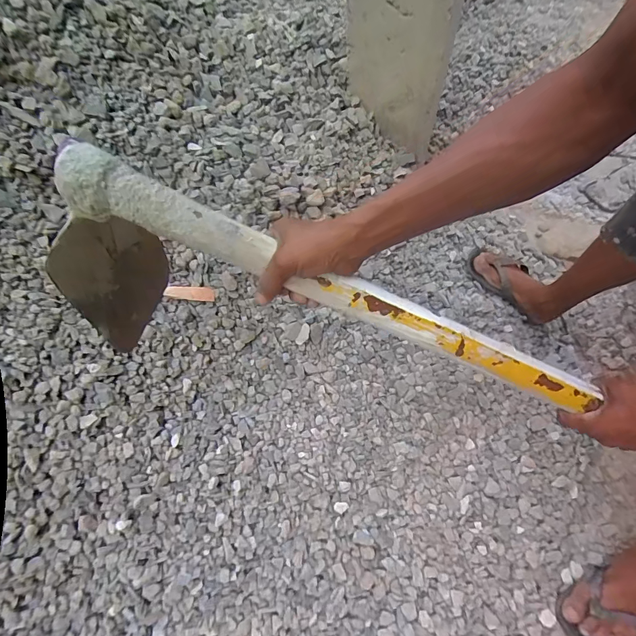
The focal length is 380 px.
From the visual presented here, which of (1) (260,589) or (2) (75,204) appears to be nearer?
(2) (75,204)

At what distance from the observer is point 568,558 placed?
2.335ft

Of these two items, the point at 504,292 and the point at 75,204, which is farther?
the point at 504,292

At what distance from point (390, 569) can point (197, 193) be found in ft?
2.370

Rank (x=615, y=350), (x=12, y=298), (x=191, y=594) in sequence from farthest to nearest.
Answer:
1. (x=615, y=350)
2. (x=191, y=594)
3. (x=12, y=298)

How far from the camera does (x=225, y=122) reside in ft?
2.216

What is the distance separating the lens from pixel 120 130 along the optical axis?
58.9 centimetres

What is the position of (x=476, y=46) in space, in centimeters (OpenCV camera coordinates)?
(50.4, -86.2, 120.8)

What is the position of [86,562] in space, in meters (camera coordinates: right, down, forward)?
(-0.333, 0.352, 0.547)

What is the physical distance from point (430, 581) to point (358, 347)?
428 mm

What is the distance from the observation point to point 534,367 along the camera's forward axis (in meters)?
0.425

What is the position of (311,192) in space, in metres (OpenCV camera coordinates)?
(-0.011, -0.221, 0.670)

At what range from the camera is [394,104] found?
72.4 cm

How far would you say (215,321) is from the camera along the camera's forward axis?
2.121 feet

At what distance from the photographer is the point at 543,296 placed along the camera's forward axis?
0.766m

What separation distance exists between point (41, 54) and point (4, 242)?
285mm

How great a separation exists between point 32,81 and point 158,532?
0.690 m

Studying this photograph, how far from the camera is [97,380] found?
0.554m

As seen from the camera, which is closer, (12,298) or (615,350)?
(12,298)

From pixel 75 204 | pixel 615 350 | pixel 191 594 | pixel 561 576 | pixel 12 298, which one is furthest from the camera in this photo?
pixel 615 350

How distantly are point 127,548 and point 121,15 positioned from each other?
0.824 metres

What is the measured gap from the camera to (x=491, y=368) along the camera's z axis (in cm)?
42.1

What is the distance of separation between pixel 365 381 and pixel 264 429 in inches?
8.08
